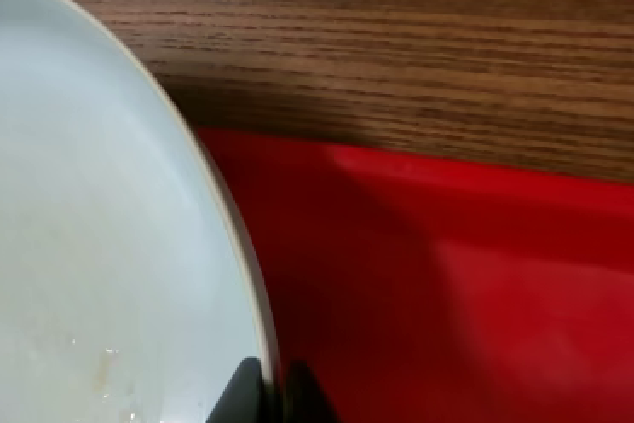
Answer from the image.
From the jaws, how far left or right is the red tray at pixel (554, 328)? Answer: Maybe 55 mm to the right.
